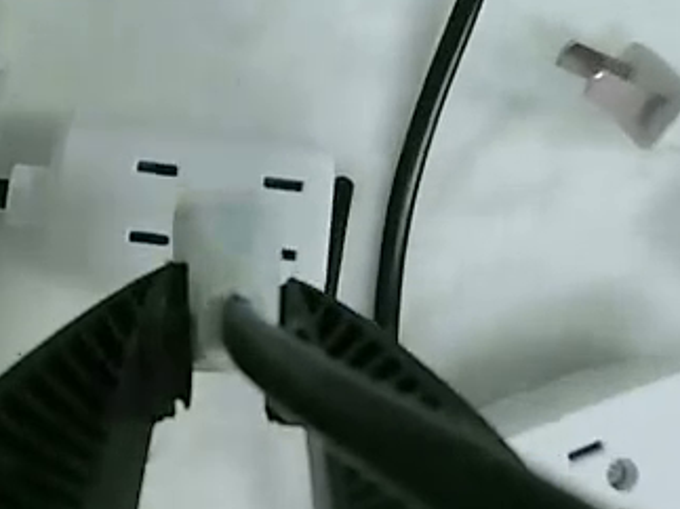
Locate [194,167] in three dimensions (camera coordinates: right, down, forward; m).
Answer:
(-0.026, -0.016, 0.169)

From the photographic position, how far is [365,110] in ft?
0.635

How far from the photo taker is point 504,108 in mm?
198

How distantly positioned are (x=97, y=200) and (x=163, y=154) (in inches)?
0.59

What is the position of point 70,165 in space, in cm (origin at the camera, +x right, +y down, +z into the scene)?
(-5.0, -1.6, 17.2)

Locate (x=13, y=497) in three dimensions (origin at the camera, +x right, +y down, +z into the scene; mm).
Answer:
(-31, 23, 90)

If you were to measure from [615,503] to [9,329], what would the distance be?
11.1 cm

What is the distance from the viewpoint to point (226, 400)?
0.182 meters

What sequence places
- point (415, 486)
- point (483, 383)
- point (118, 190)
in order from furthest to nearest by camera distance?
point (483, 383) → point (118, 190) → point (415, 486)

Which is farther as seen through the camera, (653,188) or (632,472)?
(653,188)

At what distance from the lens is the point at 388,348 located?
11.7 centimetres

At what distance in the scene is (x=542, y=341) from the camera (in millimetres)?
194

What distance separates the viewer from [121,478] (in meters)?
0.106

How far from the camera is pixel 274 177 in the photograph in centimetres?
16.8

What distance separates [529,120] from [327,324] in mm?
92

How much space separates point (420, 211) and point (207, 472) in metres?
0.065

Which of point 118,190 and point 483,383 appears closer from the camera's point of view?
point 118,190

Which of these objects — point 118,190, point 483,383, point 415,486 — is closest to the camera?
point 415,486

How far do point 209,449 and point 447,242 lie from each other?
0.200ft

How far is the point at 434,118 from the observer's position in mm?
185

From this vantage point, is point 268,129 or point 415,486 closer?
point 415,486

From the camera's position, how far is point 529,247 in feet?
0.643

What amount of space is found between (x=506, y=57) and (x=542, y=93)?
1.0 cm
